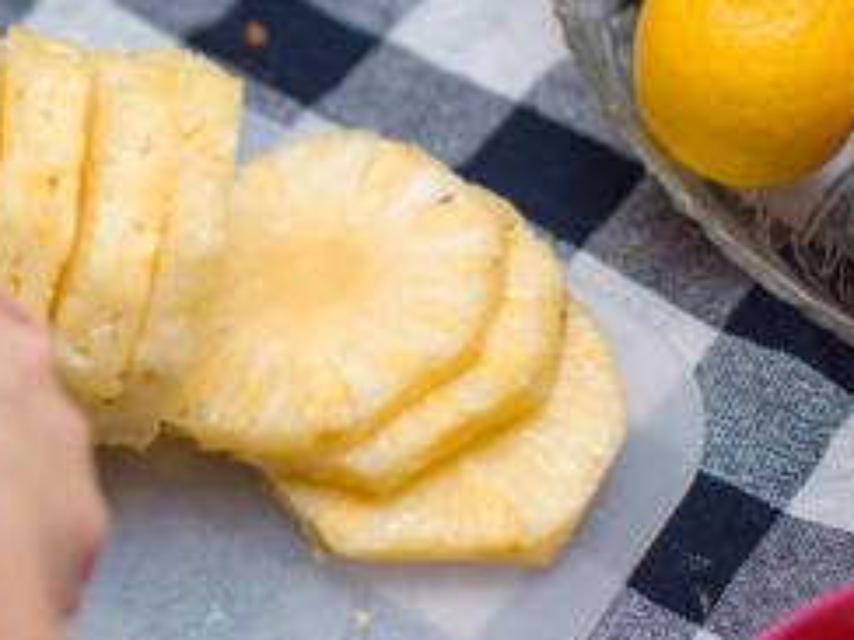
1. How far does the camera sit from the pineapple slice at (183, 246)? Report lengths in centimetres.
roughly 69.3 cm
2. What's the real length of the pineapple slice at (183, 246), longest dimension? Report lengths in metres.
roughly 0.094 m
